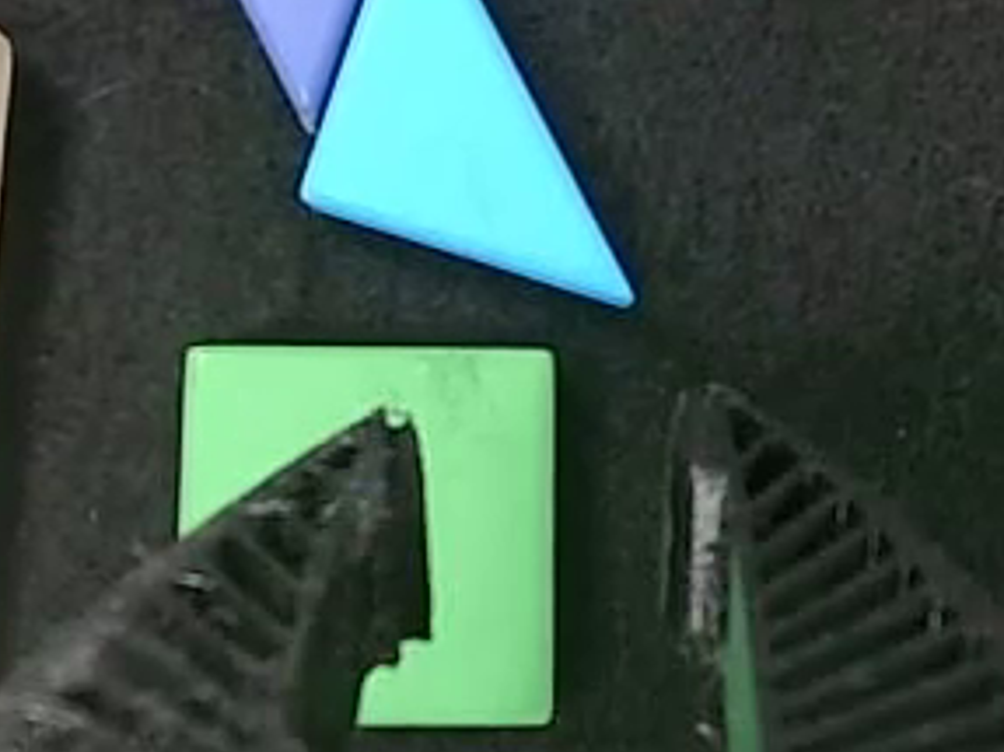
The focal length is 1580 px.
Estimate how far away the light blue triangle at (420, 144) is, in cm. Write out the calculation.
Actual span ≈ 2.5 cm
Edge pixels: (309, 203), (526, 89)
Span in pixels = √((526 − 309)² + (203 − 89)²) = 245 px
Depth = focal length × actual span ÷ span in pixels = 1580 × 2.5 ÷ 245 = 16.1 cm
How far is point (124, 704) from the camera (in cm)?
9.7
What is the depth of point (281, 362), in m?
0.155
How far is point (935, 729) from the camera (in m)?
0.096
